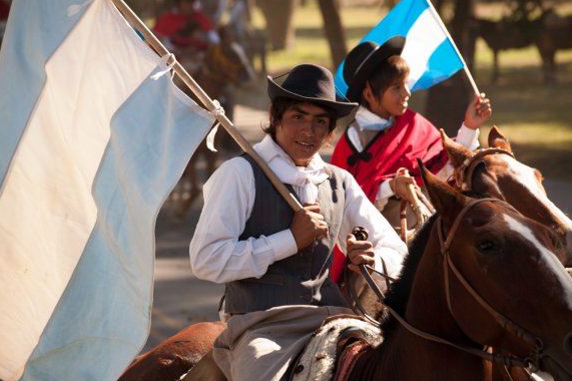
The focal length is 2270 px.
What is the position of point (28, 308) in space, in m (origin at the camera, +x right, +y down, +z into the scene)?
(-1.11, 0.51, 9.82)

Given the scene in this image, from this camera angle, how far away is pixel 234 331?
30.7 ft

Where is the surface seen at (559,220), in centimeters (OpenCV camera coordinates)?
(130, 14, 1078)

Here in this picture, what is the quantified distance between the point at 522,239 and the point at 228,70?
24.9 meters

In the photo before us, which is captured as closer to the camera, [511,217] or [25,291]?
[511,217]

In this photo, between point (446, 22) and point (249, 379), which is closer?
point (249, 379)

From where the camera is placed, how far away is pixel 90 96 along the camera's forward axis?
9.75m

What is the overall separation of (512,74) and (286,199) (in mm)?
56873

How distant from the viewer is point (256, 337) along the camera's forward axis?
30.2 ft

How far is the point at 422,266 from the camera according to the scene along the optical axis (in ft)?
27.6

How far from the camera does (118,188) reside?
952 cm

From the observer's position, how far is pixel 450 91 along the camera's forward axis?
37.0m

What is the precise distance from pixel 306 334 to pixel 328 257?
48 centimetres

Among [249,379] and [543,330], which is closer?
[543,330]

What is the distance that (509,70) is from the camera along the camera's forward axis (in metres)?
67.6

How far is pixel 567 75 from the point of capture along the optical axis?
6374 centimetres

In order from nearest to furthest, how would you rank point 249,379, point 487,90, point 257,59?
point 249,379
point 487,90
point 257,59

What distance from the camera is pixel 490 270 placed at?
24.8 ft

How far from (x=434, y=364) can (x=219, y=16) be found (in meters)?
55.2

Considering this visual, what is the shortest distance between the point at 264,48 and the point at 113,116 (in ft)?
187

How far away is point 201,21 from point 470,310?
1079 inches

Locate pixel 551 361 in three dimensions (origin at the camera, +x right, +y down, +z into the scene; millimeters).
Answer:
(847, 545, 7253)

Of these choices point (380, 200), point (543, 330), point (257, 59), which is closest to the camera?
point (543, 330)
